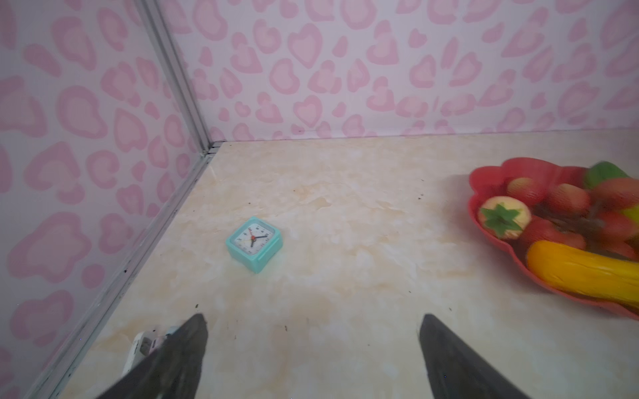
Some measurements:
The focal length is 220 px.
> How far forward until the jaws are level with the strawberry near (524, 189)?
About 21.3 cm.
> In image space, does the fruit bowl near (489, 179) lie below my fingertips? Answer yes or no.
No.
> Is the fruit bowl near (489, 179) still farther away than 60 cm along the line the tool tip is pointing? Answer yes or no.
no
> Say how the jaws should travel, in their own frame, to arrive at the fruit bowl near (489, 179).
The gripper should go 28.6 cm to the right, 4.5 cm down and 26.6 cm forward.
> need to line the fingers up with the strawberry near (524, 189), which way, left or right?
My answer: right.
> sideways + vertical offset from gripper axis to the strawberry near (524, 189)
The alignment correction needed for the strawberry near (524, 189) in the gripper's frame is 29.3 cm to the right and 3.7 cm down.
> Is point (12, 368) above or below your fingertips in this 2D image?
In the 2D image, point (12, 368) is below the fingertips.
